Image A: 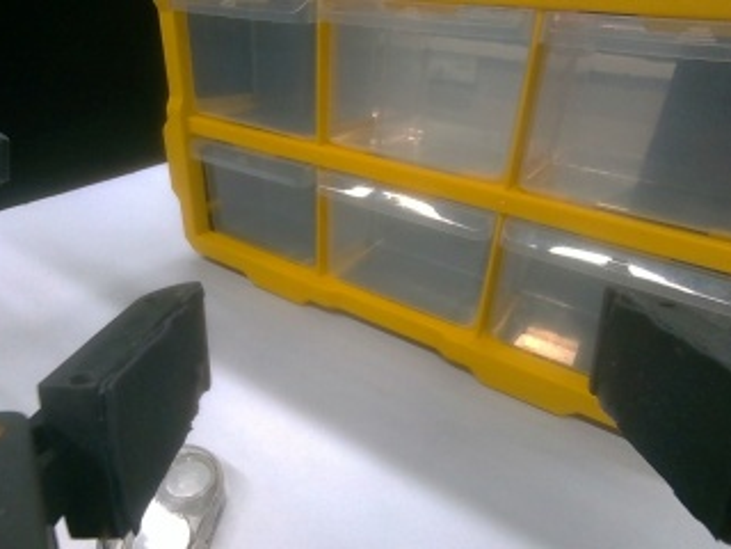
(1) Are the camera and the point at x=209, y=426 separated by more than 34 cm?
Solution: no
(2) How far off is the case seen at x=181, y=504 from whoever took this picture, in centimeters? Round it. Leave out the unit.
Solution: 21
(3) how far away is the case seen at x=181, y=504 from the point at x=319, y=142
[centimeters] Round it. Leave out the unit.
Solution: 21
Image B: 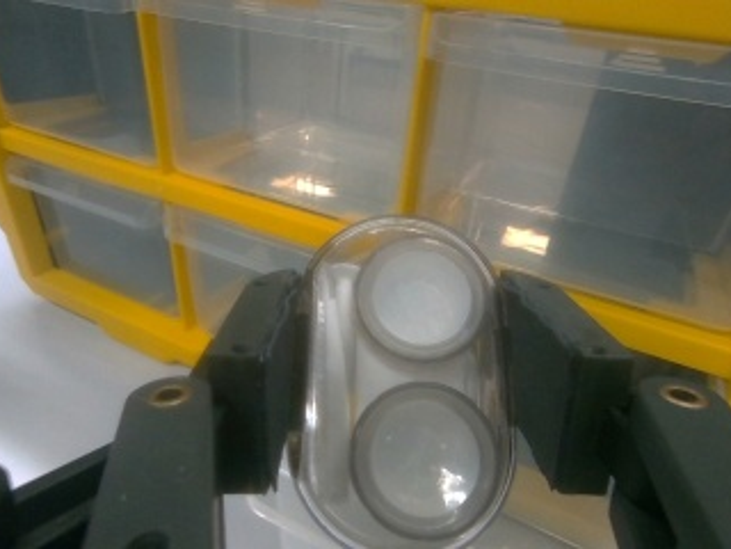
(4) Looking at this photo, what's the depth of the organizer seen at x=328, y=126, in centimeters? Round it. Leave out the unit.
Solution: 19
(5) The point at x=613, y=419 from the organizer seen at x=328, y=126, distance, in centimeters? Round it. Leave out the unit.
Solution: 15
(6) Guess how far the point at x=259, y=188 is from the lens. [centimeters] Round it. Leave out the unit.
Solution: 22
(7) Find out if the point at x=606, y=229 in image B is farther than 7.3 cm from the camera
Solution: yes
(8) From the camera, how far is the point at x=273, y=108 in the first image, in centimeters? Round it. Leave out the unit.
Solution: 33
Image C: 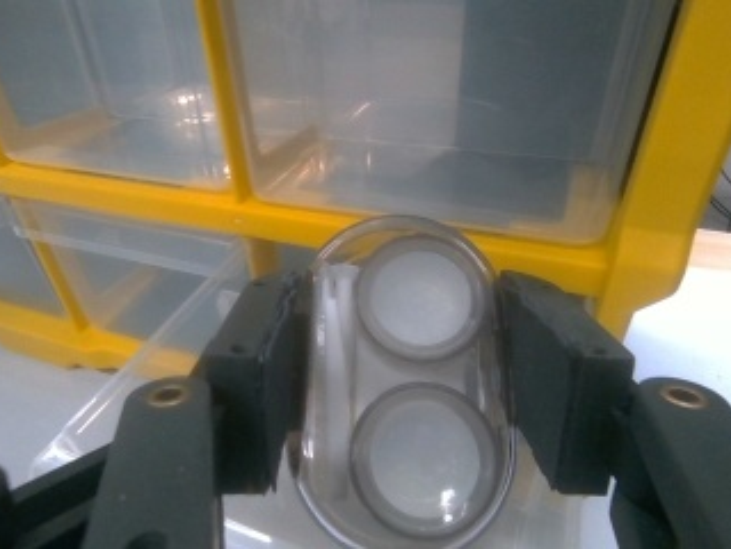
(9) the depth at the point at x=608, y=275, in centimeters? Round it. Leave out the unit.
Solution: 13
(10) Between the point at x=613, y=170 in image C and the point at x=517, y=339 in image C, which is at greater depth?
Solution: point at x=613, y=170 in image C
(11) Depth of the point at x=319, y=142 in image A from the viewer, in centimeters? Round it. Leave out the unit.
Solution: 31
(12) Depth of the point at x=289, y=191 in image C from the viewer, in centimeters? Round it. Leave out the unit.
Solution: 17
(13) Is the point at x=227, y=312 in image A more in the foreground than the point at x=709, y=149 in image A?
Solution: no
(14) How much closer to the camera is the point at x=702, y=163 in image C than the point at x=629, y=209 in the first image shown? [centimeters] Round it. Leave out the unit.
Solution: 12
